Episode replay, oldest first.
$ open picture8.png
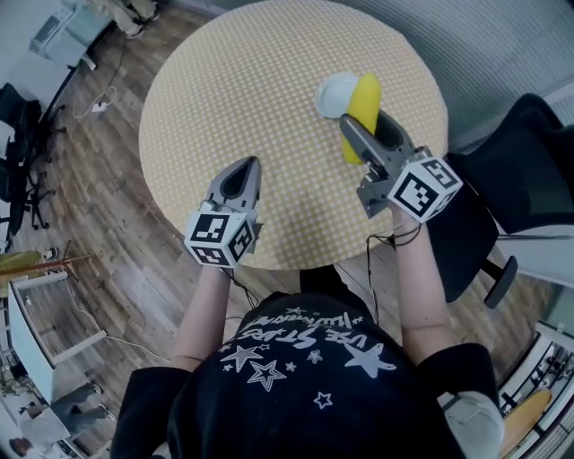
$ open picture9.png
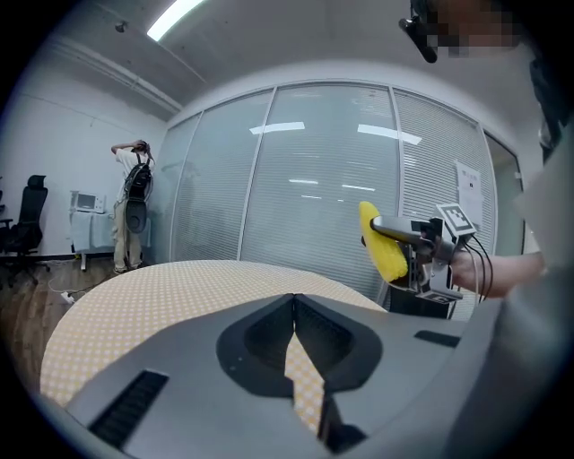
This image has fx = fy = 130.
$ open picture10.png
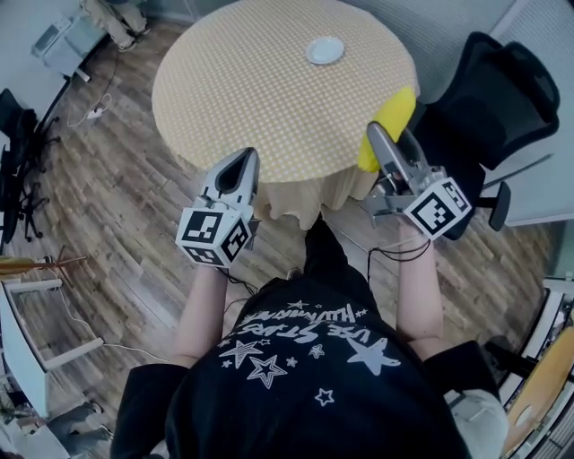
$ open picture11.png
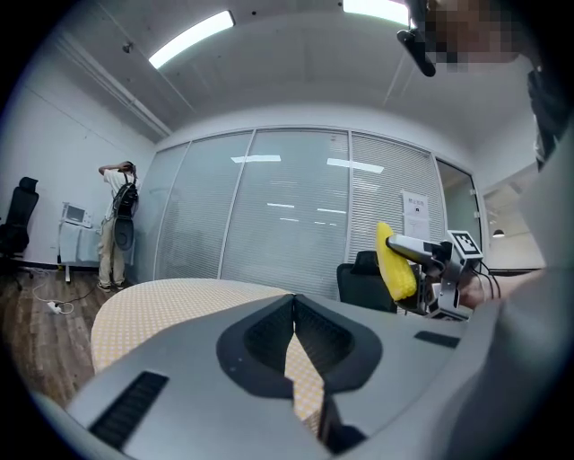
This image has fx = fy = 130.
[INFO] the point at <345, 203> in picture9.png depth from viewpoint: 83.1cm
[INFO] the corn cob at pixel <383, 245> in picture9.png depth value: 18.6cm
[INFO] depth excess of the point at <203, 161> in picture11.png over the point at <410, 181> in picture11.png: 37.3cm
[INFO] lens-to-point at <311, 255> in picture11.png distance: 108.2cm
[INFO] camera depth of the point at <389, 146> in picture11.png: 114.5cm
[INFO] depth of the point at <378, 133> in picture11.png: 115.0cm
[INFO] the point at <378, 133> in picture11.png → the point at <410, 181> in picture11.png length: 62.4cm
